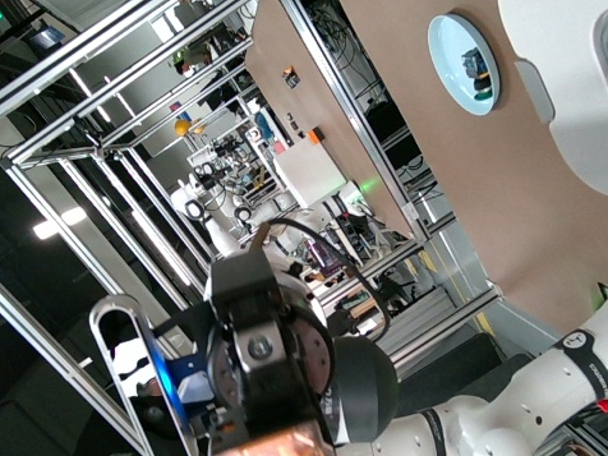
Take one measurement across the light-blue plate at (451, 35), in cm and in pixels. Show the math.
Physical size ≈ 17.9 cm
Edge pixels: (443, 15), (487, 113)
Apparent size = √((487 − 443)² + (113 − 15)²) = 107 px
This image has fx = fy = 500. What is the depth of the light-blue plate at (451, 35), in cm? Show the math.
Distance = focal length × physical size / apparent size = 500 × 17.9 / 107 = 83.6 cm
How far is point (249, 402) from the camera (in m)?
0.178
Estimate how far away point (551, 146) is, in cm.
79.0
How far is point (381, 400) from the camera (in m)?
0.430
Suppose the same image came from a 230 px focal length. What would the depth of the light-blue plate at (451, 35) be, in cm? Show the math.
Distance = focal length × physical size / apparent size = 230 × 17.9 / 107 = 38.5 cm
